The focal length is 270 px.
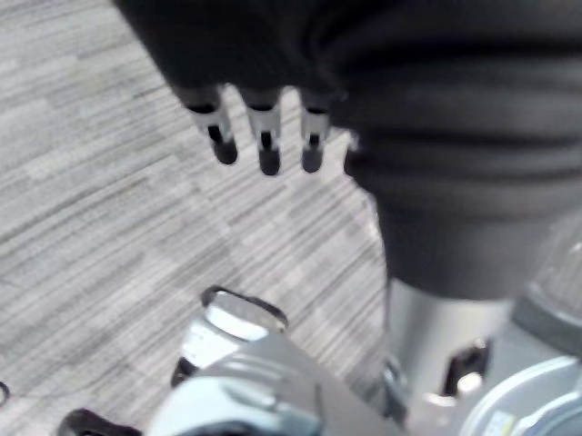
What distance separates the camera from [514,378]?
51.6 centimetres

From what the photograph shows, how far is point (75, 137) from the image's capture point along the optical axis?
0.532 meters

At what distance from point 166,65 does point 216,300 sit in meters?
0.185

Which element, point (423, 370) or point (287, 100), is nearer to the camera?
point (423, 370)

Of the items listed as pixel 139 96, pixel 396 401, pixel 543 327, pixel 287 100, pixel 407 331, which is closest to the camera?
pixel 407 331

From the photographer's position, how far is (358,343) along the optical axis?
656 mm

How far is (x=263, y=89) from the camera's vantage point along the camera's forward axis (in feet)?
0.267

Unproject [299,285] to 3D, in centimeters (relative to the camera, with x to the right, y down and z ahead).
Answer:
(0.4, 14.4, 63.4)

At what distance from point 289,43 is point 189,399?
156mm

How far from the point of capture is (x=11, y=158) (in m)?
0.483

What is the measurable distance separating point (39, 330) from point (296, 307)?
0.460 m

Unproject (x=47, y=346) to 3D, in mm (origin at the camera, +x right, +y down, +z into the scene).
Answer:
(-416, 205, 449)

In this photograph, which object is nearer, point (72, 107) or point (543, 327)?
point (543, 327)

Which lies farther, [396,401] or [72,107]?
[72,107]

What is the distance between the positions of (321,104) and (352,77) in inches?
2.85

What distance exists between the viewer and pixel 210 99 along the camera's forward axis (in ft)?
0.380

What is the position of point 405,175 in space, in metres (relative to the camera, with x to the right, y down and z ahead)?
(0.020, -0.009, 0.052)

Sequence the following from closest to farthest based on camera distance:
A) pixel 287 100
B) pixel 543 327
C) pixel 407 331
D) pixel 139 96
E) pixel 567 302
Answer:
pixel 407 331, pixel 567 302, pixel 543 327, pixel 139 96, pixel 287 100

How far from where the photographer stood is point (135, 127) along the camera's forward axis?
22.69 inches

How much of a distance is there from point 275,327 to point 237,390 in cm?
7.2

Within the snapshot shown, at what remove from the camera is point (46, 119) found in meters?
0.519

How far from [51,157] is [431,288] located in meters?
0.679

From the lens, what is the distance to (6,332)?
17.03 inches
